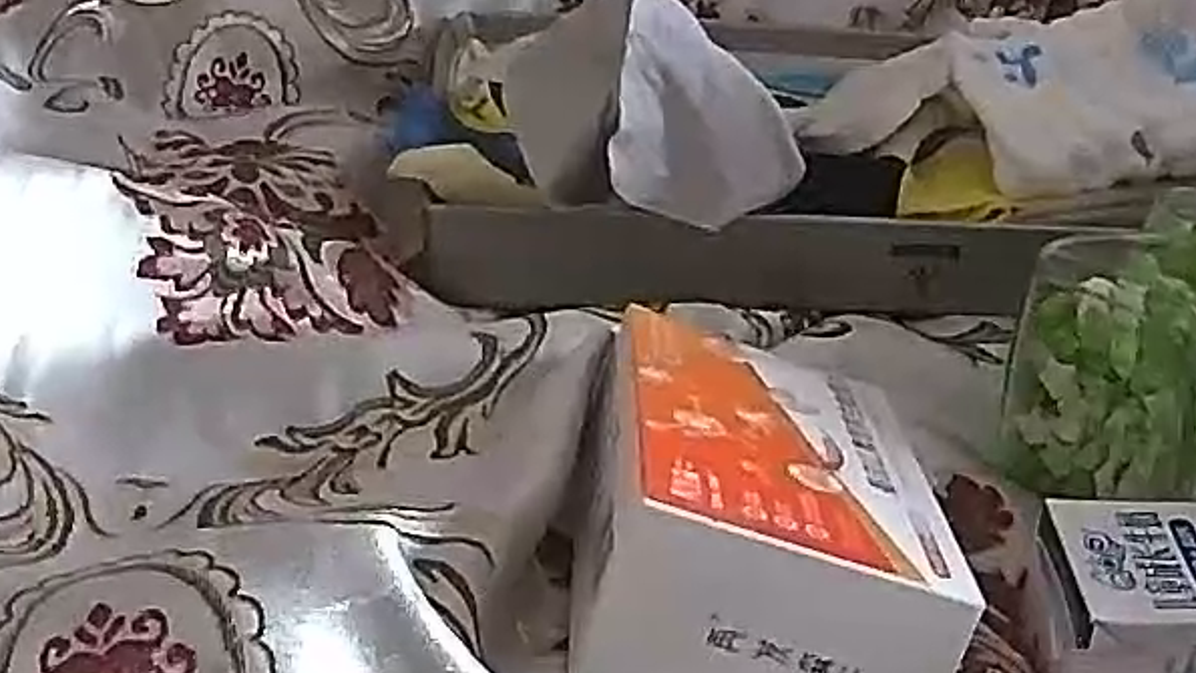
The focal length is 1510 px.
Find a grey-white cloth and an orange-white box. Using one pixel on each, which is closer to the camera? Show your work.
Grey-white cloth: pixel (682, 111), depth ≈ 47.3 cm
Orange-white box: pixel (762, 533), depth ≈ 30.0 cm
Depths: 30.0 < 47.3
Closer to the camera: orange-white box
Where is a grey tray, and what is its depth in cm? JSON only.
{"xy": [682, 262], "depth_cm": 49.7}
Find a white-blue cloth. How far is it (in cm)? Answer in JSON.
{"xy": [1104, 81], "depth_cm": 51.3}
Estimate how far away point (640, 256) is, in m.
0.496
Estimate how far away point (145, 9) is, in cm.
66.2
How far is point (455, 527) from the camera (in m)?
0.317
